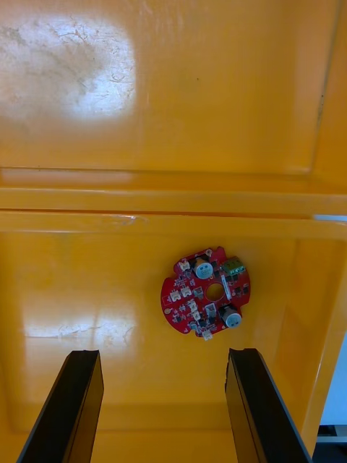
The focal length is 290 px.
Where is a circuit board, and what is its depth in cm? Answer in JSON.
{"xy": [186, 301], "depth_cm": 27.2}
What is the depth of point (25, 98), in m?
0.23
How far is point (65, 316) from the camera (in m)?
0.29
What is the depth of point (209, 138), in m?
0.24
